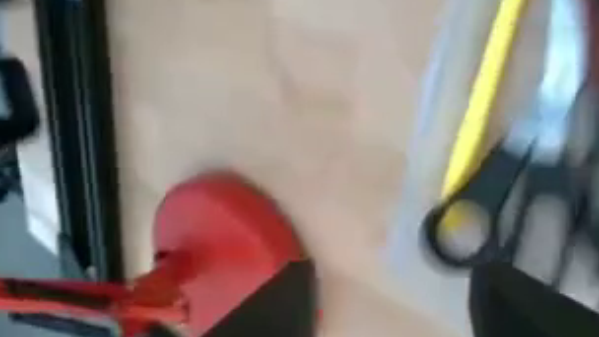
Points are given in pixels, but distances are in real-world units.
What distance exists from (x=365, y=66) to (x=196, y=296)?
24.1cm

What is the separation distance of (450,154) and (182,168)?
0.797 feet

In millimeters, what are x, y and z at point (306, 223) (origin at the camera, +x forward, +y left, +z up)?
(409, -5, -35)

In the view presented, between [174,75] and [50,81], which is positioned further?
[50,81]

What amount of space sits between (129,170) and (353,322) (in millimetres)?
249

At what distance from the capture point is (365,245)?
0.377 m

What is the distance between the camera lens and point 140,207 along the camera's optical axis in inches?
21.87

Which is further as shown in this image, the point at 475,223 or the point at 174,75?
the point at 174,75

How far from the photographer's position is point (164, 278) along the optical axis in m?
0.436

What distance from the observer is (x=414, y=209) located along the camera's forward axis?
1.115ft

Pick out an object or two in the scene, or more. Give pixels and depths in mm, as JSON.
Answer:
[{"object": "yellow pencil", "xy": [491, 64], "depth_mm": 273}]

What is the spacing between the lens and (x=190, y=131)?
0.469 m

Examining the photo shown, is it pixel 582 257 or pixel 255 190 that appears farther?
pixel 255 190

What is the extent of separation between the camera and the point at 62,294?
1.344 feet

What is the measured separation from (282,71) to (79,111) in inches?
9.40

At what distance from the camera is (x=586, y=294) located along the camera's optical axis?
0.903 feet

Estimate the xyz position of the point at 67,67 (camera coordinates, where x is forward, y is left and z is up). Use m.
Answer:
(0.539, 0.192, 0.084)

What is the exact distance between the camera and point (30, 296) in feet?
1.337
